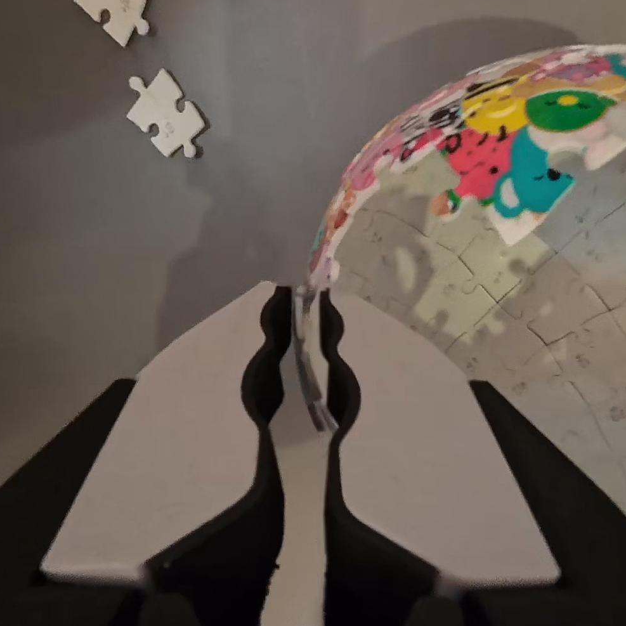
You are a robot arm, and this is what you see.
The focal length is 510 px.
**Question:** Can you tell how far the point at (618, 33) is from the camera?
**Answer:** About 0.171 m.

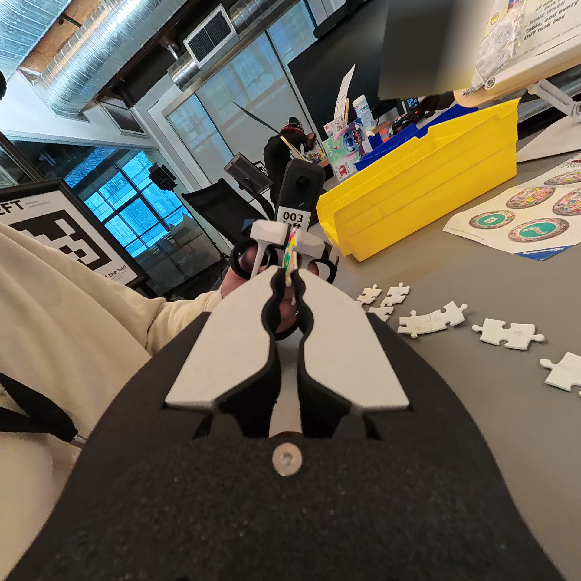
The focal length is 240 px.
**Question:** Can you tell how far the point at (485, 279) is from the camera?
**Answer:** About 0.248 m.

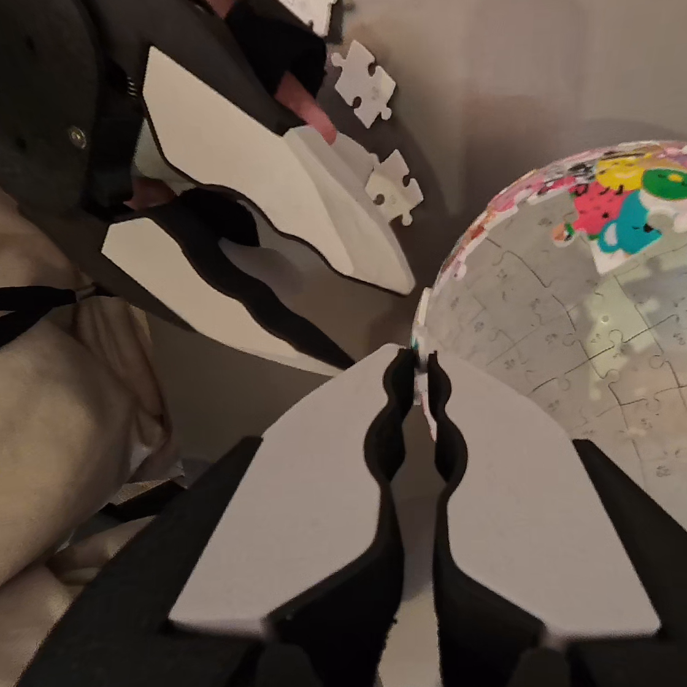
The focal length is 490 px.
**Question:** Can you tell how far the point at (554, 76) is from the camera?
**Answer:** About 0.208 m.

